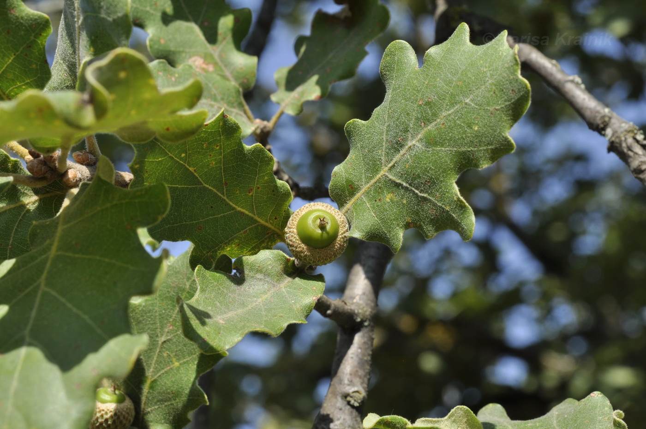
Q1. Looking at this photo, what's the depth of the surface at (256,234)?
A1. 21.9 cm

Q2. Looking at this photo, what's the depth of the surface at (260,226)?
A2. 21.8 cm

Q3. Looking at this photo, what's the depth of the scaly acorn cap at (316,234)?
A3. 20.4 cm

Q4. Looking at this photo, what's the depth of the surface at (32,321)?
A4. 17.5 cm

